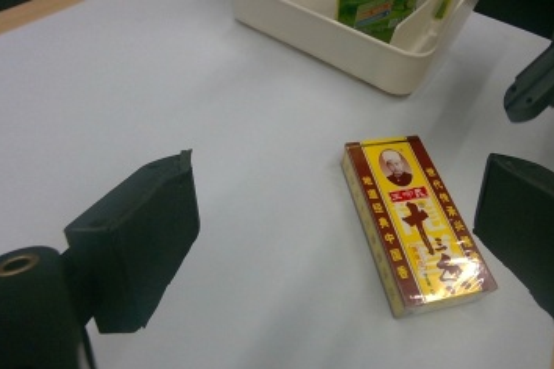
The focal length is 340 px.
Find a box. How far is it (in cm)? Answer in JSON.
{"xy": [434, 274], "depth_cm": 19.2}
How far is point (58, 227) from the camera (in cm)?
20.8
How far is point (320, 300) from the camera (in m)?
0.200
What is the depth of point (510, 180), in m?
0.084
